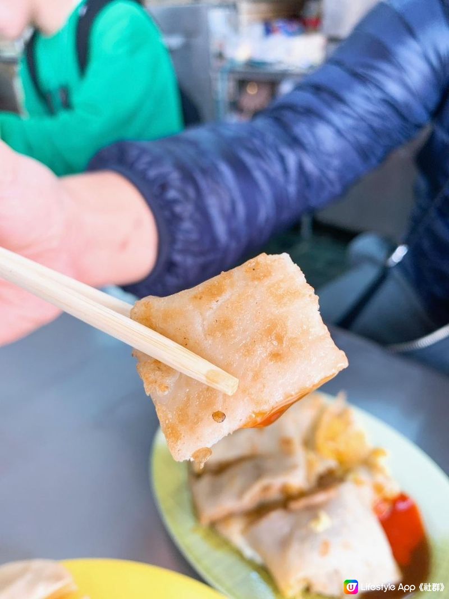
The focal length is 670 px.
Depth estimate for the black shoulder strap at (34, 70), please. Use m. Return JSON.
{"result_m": 1.396}
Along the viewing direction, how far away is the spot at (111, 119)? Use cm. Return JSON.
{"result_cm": 130.5}
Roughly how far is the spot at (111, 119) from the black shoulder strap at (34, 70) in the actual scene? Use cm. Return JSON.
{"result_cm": 23.5}
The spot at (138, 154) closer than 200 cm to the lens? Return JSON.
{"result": true}
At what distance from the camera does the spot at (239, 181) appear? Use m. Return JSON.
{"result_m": 0.807}
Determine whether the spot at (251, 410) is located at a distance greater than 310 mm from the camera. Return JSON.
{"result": true}
